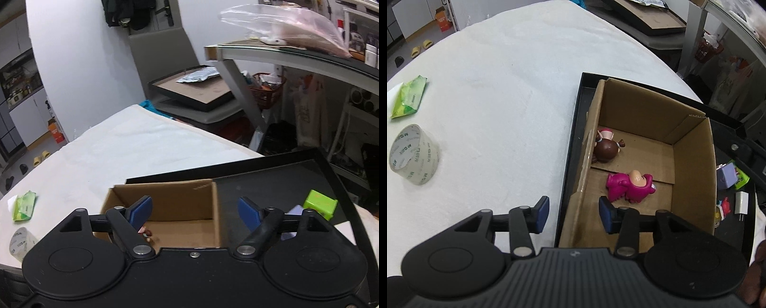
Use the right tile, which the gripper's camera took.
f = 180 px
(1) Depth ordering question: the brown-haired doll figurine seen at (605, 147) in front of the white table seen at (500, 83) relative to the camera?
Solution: yes
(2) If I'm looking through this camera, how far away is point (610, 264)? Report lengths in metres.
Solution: I'd estimate 0.052 m.
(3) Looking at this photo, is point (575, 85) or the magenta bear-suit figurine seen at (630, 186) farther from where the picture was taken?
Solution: That would be point (575, 85).
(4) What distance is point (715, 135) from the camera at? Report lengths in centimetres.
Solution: Looks like 27.6 cm.
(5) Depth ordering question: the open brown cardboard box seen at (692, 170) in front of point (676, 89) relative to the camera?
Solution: yes
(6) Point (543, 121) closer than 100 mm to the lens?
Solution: no
